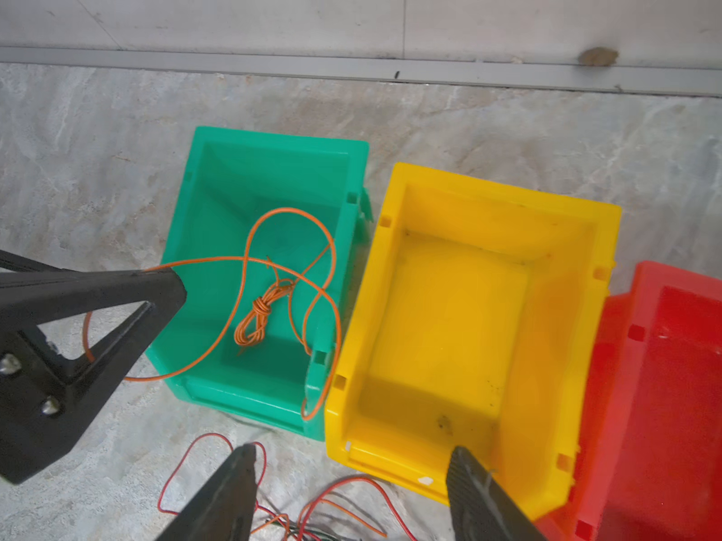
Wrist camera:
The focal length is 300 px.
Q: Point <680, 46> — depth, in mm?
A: 259 millimeters
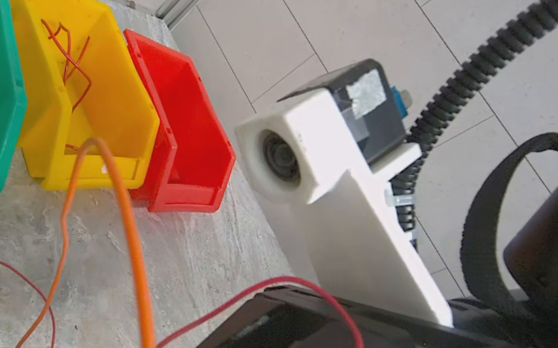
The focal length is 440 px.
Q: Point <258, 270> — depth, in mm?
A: 581 millimeters
